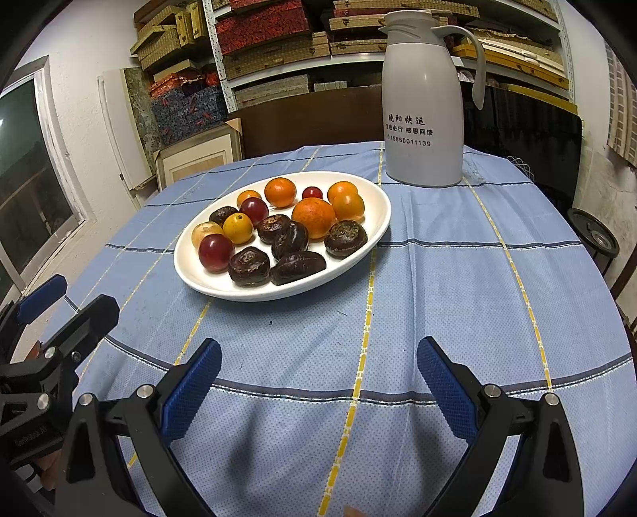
the grey thermos jug seen at (423,103) distance from viewpoint (meters): 0.260
Euclidean distance the spot at pixel (484,206) to the table seen at (477,286) (meters): 0.163
distance from camera to the table seen at (477,286) (meters): 0.190
the spot at pixel (323,458) depth estimate (meters): 0.117
farther one between the spot at pixel (484,206) and the spot at pixel (186,312): spot at pixel (484,206)
